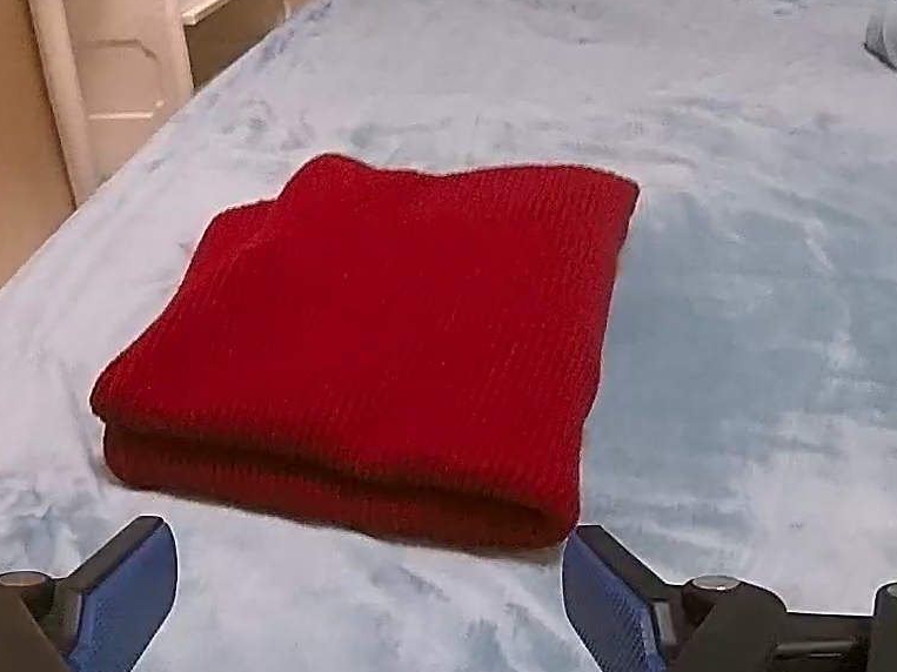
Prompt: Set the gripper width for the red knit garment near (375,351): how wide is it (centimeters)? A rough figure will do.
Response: About 24 centimeters, judging by the image.

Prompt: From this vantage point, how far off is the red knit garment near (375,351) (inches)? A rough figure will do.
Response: Roughly 18 inches.

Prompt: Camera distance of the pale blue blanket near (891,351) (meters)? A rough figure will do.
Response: Depth: 0.54 meters.

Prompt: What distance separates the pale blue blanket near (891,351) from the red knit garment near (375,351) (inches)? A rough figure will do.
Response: Somewhere around 14 inches.

